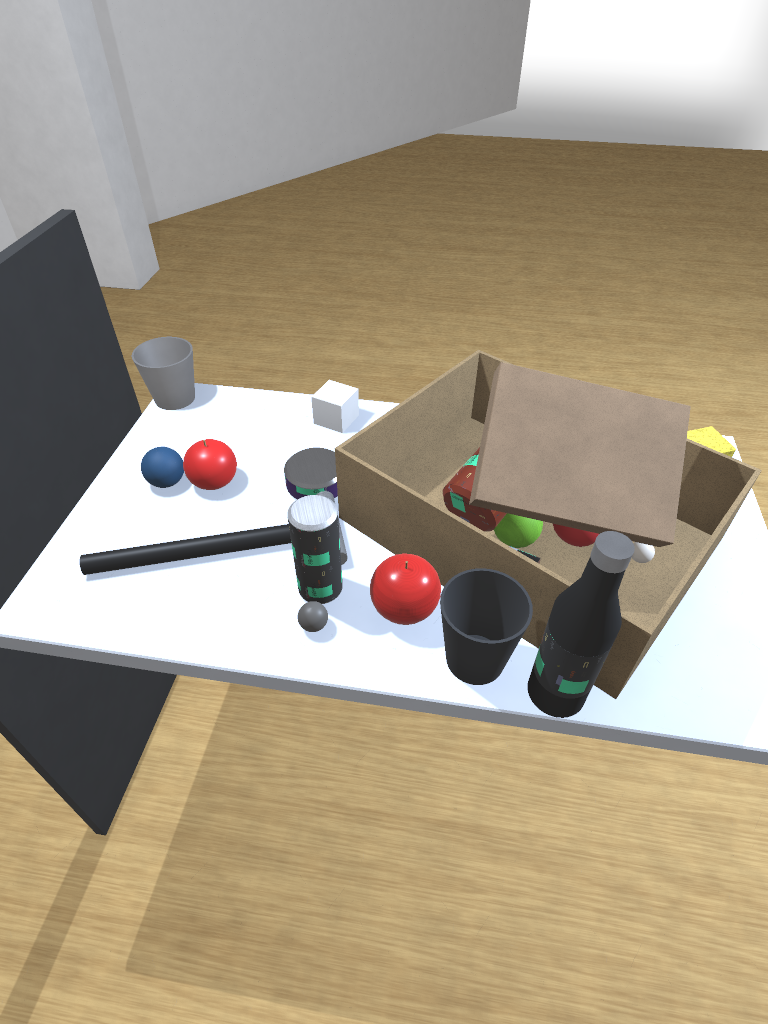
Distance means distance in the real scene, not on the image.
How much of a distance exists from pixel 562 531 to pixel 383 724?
0.763m

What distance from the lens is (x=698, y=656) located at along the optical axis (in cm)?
68.9

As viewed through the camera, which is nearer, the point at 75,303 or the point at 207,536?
the point at 207,536

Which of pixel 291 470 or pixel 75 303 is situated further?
pixel 75 303

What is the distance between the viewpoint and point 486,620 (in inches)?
26.94

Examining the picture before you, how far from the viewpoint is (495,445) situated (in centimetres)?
67.2

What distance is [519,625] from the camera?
634mm

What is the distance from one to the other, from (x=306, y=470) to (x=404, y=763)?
2.443ft

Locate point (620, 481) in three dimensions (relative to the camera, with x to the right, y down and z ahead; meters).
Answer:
(0.255, -0.033, 0.675)

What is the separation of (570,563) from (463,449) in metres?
0.248

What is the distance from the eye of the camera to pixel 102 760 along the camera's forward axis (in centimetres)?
114.8

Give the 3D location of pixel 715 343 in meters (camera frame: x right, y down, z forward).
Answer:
(1.319, -0.670, 2.486)

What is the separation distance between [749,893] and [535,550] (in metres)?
0.865

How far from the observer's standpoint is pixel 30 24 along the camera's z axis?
6.976 feet

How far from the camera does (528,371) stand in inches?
27.13

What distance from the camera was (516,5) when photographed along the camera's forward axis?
14.696ft

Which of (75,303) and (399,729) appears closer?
(75,303)
